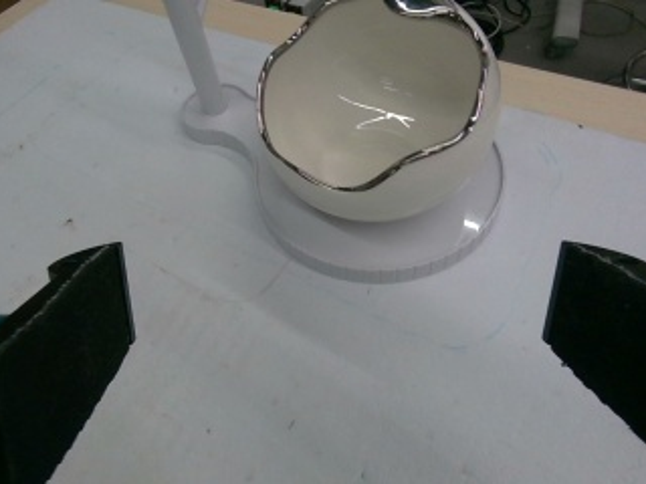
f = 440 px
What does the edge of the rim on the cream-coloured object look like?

Wavy and shiny silver

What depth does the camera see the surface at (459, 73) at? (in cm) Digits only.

24.4

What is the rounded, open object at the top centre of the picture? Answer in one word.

Bowl

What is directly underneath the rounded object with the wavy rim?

A white, rounded base is underneath it.

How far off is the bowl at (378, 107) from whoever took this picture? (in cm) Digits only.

30.4

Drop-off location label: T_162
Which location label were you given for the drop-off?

The drop-off location label is T_162.

